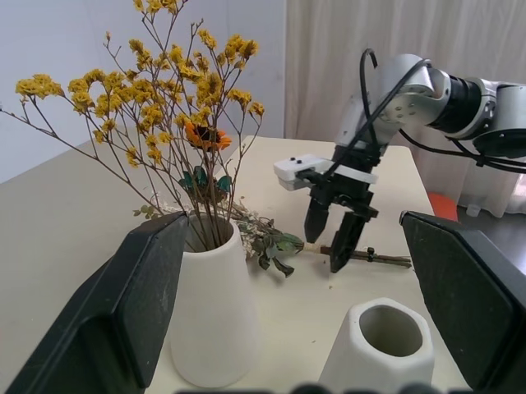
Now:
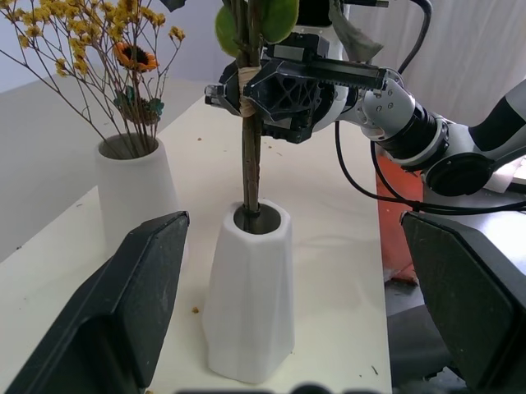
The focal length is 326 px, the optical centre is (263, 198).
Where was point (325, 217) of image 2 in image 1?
[401, 281]
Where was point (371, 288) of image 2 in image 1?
hidden
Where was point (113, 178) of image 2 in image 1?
[189, 272]
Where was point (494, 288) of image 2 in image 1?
on the gripper
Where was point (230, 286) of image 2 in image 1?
out of view
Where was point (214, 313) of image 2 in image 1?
out of view
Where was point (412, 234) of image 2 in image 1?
on the gripper
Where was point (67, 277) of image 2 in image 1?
hidden
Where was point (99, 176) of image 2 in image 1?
hidden
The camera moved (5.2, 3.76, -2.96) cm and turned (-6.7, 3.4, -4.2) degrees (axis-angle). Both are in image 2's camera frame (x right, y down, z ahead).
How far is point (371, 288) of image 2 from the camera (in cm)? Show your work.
In image 1: hidden, so can't triangulate
Depth ≈ 33.5 cm
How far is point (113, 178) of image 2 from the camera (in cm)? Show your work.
In image 1: (189, 272)
Lens distortion: small
With the camera's turn undone = (189, 272) rotated by (6.7, -3.4, 4.2) degrees = (166, 227)
Parallax in x = 166 - 113 = 53 px
Pixels from centre = 166 - 263 = -97 px
Depth = (focal length · move right - pixels from centre · move ahead) / parallax = (326 · 5.2 - (-97) · (-2.96)) / 53 = (1695.2 - 287.12) / 53 = 1408.08 / 53 = 26.6 cm
